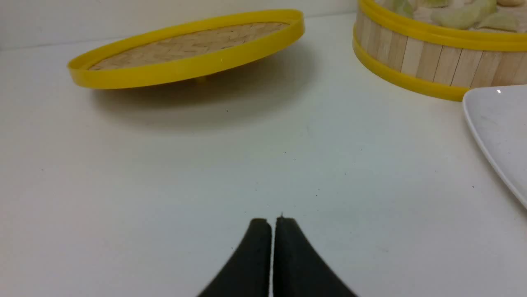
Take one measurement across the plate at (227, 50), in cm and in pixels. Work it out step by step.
True size ≈ 22.2 cm
Opposite edges: (71, 74), (304, 28)
Apparent size = sqrt((304 - 71)^2 + (74 - 28)^2) = 237 px
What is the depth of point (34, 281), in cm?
25.2
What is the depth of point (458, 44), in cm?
34.6
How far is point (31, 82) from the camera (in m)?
0.446
